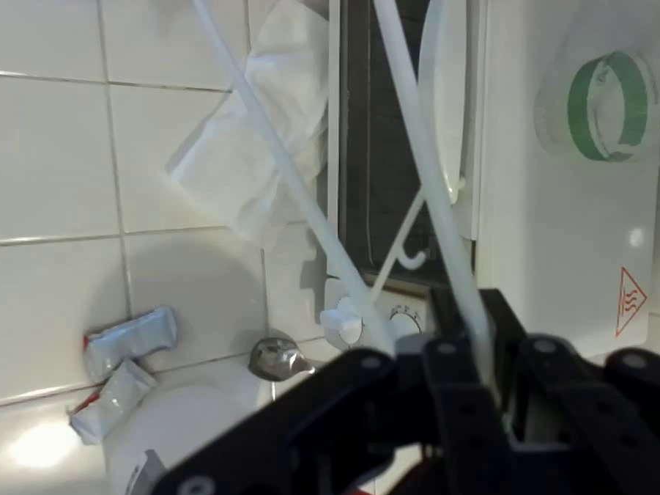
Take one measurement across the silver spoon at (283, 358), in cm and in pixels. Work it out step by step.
True size ≈ 4.1 cm
Endpoints: (267, 380), (296, 343)
Size in the image = √((296 - 267)² + (380 - 343)²) = 47 px
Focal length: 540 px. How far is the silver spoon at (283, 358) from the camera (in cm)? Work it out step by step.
Distance = focal length × true size / size in the image = 540 × 4.1 / 47 = 47.1 cm
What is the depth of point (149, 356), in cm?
42.5
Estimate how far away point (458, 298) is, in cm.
15.5
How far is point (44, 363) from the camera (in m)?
0.387
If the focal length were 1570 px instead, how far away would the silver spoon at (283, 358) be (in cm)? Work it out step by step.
Distance = focal length × true size / size in the image = 1570 × 4.1 / 47 = 137.0 cm
